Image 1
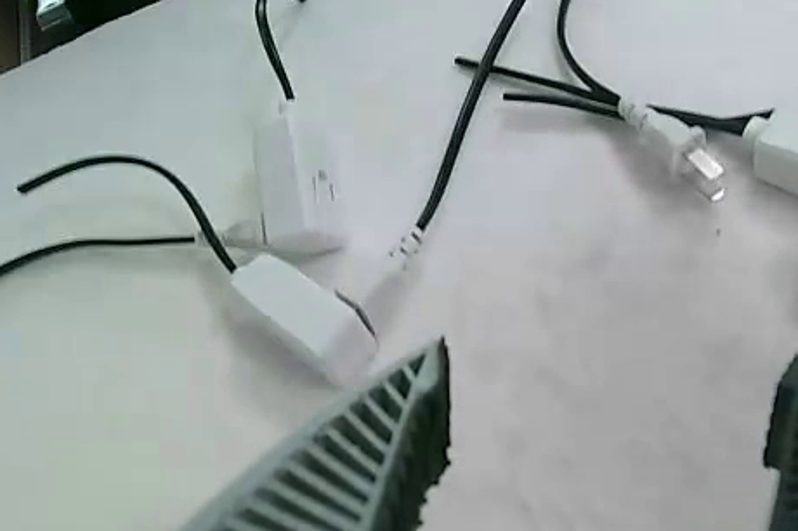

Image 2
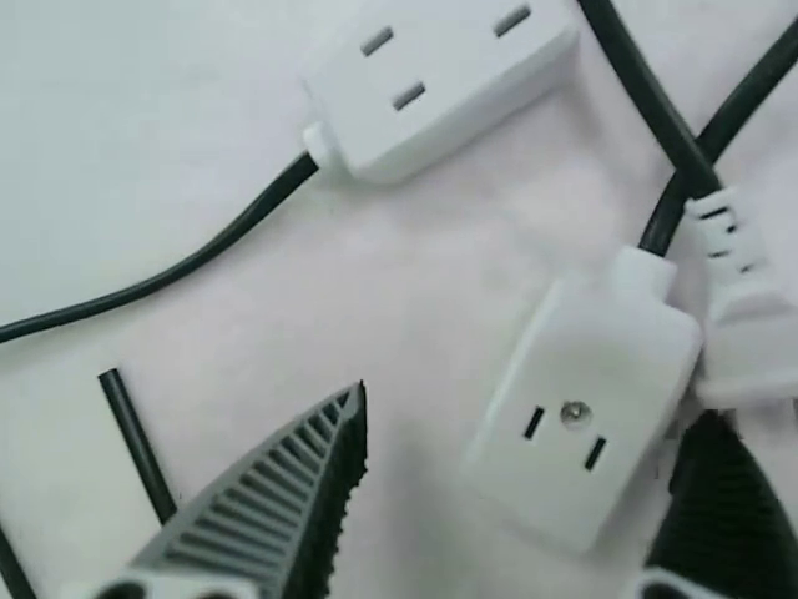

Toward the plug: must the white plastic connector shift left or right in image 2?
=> right
